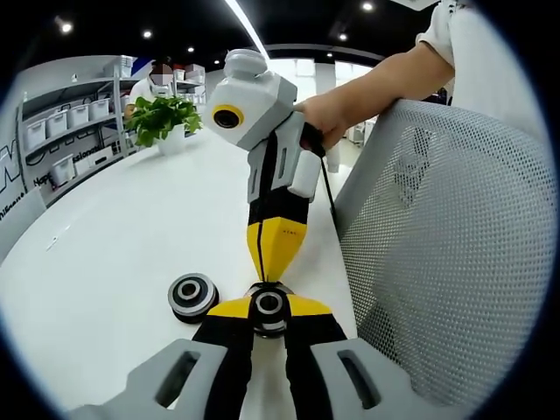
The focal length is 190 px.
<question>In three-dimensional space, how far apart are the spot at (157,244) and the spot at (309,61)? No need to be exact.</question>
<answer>594 cm.</answer>
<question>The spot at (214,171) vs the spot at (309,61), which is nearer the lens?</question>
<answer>The spot at (214,171).</answer>
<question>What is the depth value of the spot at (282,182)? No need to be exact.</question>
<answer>13 cm.</answer>
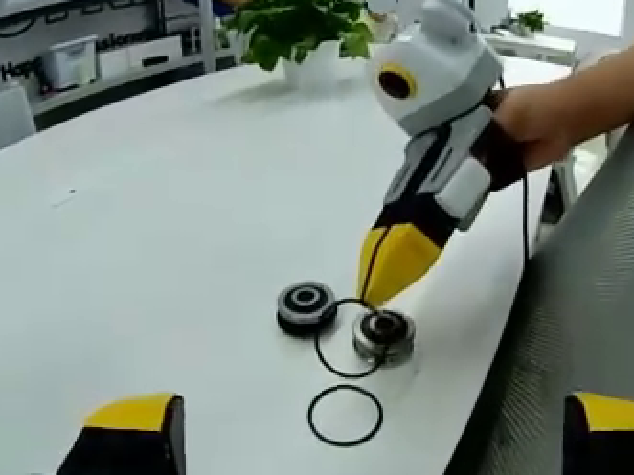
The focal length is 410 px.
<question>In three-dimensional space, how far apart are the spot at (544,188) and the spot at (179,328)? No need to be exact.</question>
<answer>44 cm.</answer>
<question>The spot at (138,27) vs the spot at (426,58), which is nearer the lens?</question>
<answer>The spot at (426,58).</answer>
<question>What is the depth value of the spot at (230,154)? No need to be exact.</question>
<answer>61 cm.</answer>
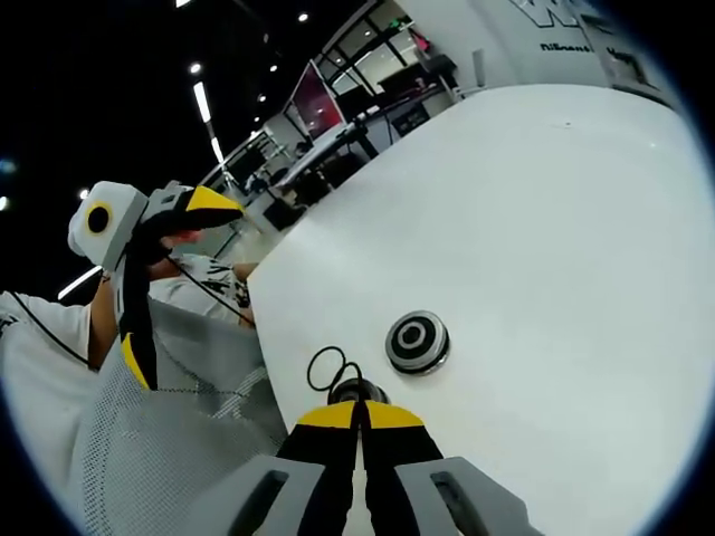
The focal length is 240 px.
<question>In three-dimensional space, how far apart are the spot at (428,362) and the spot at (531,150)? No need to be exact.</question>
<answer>33 cm.</answer>
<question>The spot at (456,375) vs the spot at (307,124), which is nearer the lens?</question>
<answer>The spot at (456,375).</answer>
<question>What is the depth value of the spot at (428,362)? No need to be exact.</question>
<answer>13 cm.</answer>
